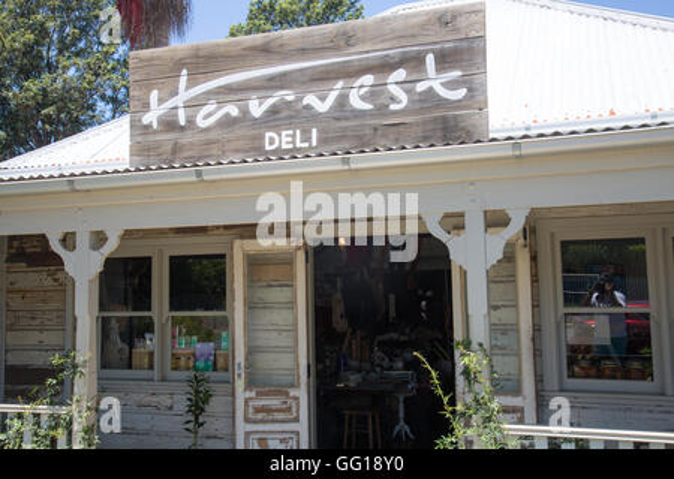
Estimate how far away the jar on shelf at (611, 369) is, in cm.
564.5
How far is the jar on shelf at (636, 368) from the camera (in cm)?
556.2
